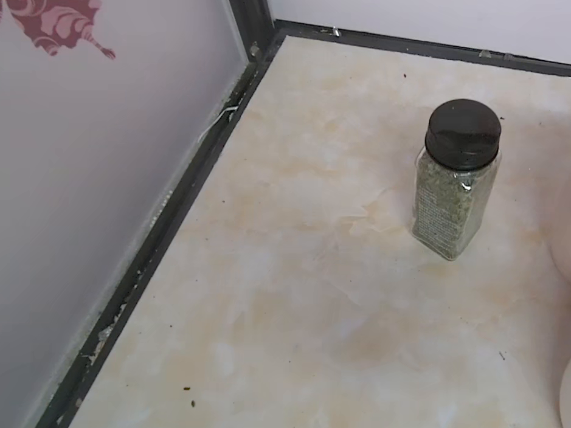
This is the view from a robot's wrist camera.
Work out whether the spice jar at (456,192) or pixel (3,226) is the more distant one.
Pixel (3,226).
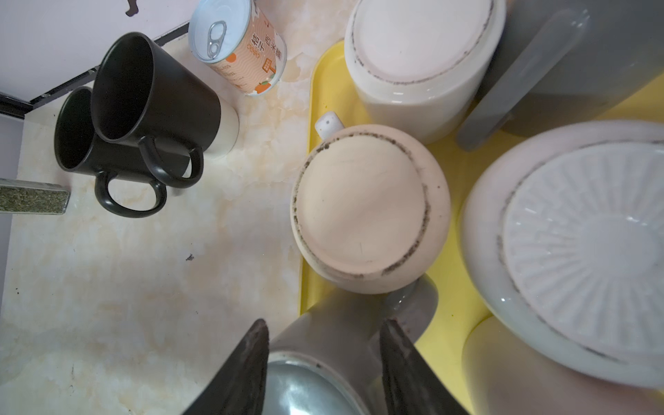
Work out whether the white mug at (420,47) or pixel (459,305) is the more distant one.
Pixel (459,305).
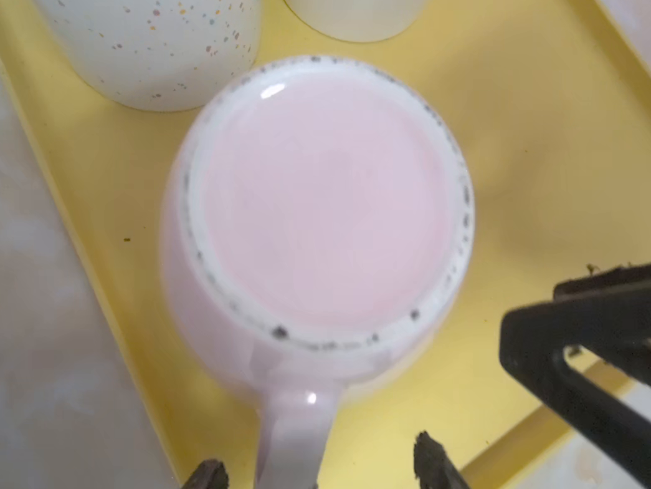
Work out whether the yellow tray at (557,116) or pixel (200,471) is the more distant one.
The yellow tray at (557,116).
